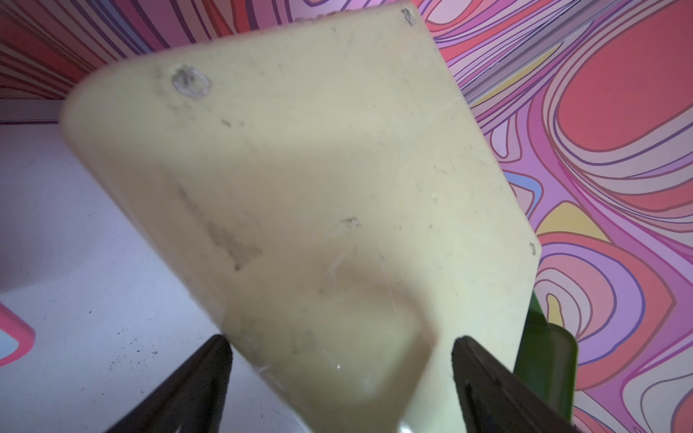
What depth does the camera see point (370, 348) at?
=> 8.5 centimeters
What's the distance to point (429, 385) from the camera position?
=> 9.6 centimeters
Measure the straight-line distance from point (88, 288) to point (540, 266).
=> 75.3 centimeters
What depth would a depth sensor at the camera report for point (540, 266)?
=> 55.4 centimeters
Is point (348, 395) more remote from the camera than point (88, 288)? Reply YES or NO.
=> NO
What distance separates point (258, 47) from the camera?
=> 8.9 centimeters
